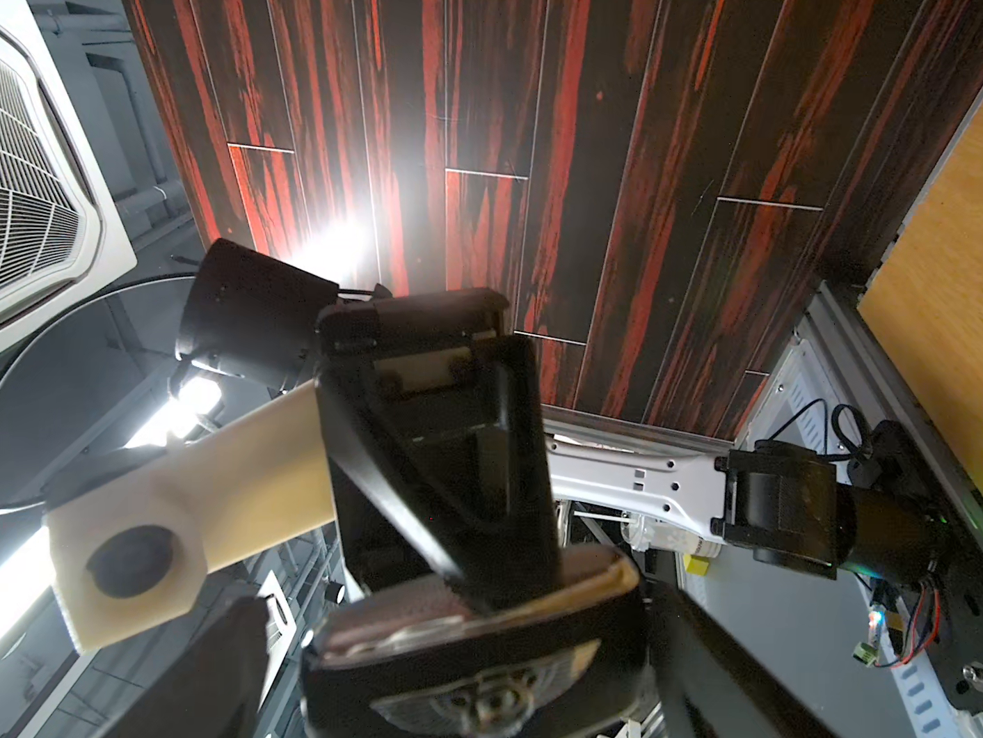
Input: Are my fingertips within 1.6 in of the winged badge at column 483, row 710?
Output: yes
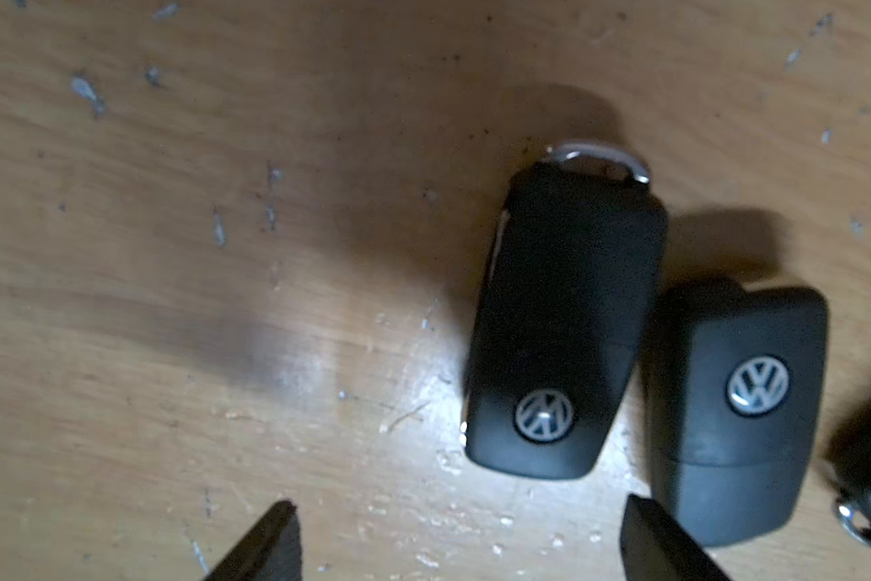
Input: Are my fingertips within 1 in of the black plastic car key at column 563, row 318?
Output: no
